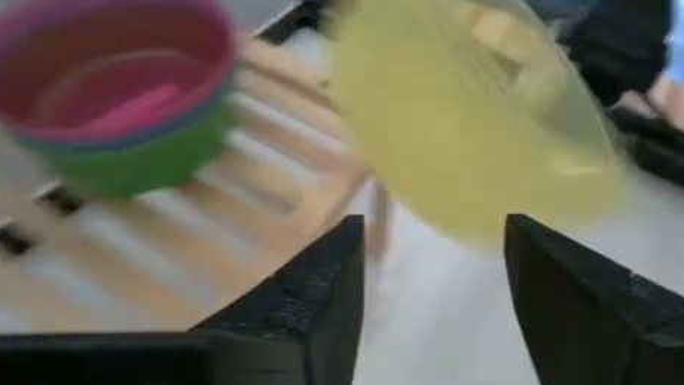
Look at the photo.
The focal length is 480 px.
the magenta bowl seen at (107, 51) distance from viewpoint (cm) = 26.8
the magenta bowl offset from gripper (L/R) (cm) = 17.0 left
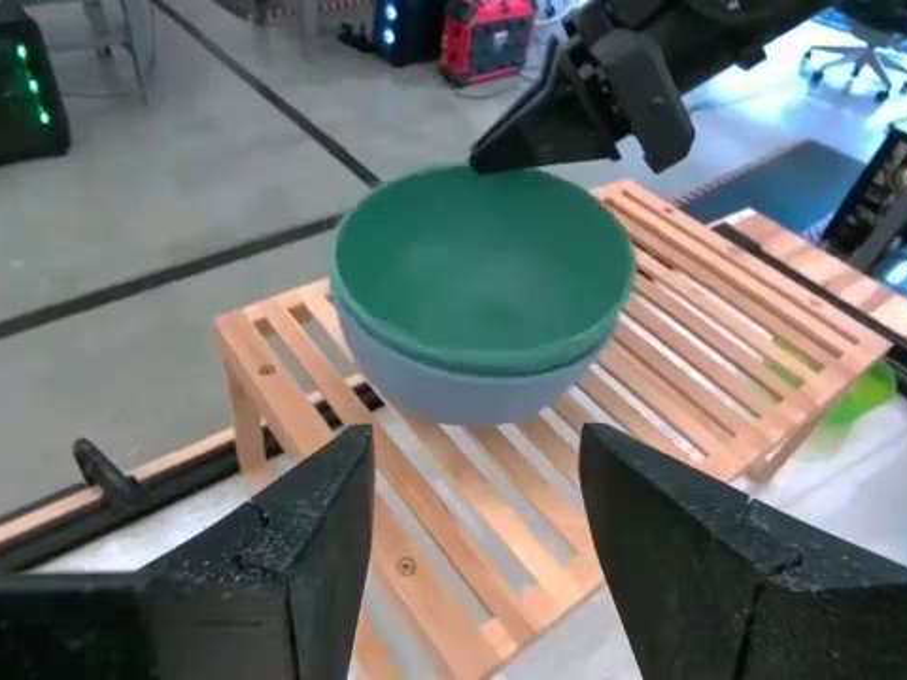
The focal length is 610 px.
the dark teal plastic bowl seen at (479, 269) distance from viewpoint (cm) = 36.0
